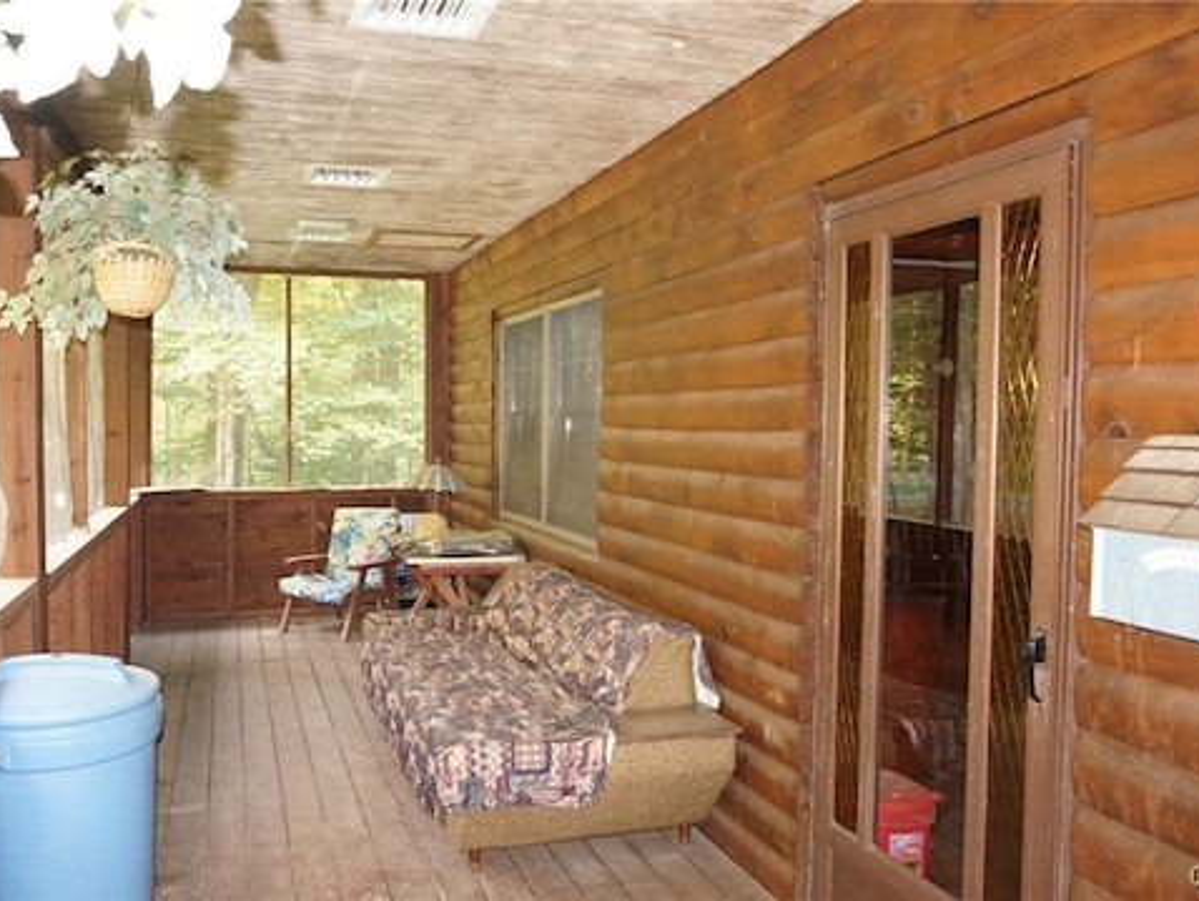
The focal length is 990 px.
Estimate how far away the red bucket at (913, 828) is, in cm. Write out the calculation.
Edge pixels: (910, 778), (911, 869)
Actual size ≈ 23.5 cm
Size in the image = √((911 − 910)² + (869 − 778)²) = 91 px
Distance from the camera = focal length × actual size / size in the image = 990 × 23.5 / 91 = 255.7 cm
